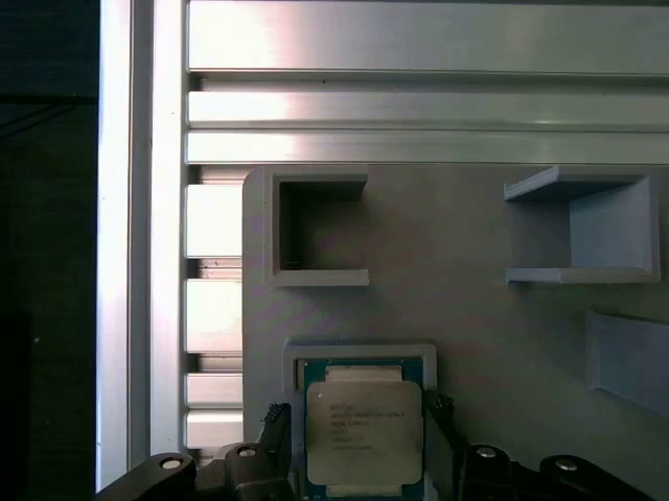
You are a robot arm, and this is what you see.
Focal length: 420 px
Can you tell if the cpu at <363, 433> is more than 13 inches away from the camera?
no
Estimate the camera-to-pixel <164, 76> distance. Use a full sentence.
From the lens, pixel <164, 76> is about 6.9 inches away.
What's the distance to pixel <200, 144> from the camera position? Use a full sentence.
In camera coordinates, pixel <200, 144> has a depth of 6.9 inches.
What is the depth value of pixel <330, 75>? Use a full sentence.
Pixel <330, 75> sits 7.0 inches from the camera.
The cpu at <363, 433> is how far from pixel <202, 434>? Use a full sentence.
The direct distance between pixel <202, 434> and the cpu at <363, 433> works out to 2.8 inches.
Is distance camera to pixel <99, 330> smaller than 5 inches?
no
